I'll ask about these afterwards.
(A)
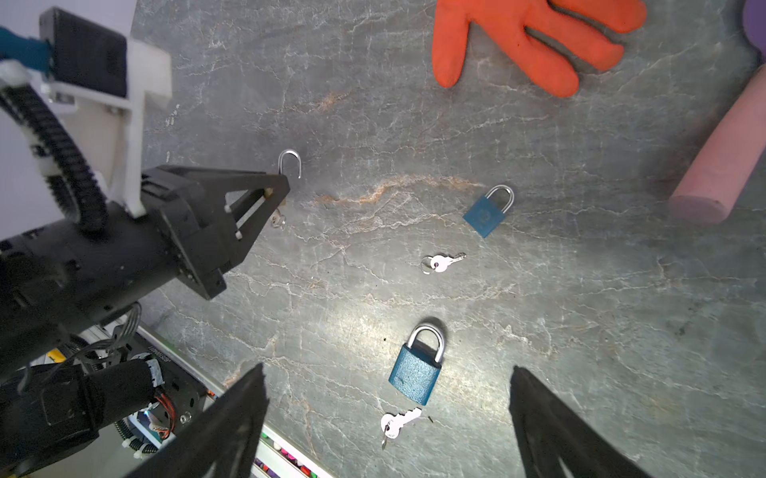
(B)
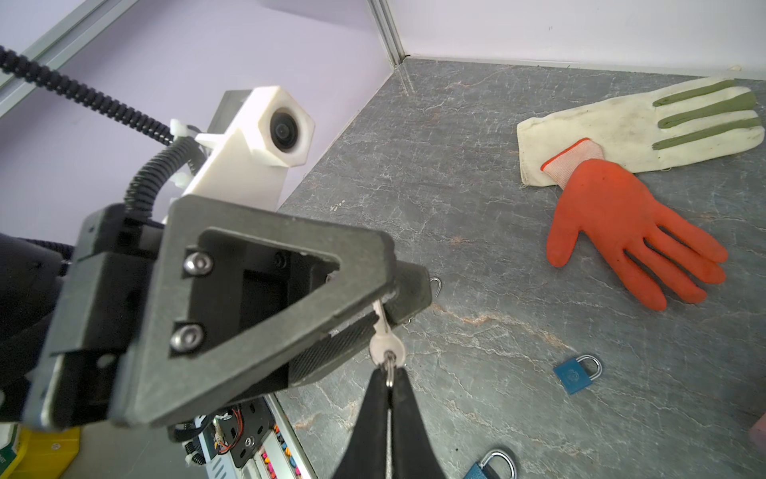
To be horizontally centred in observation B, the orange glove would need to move left.
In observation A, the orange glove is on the right.
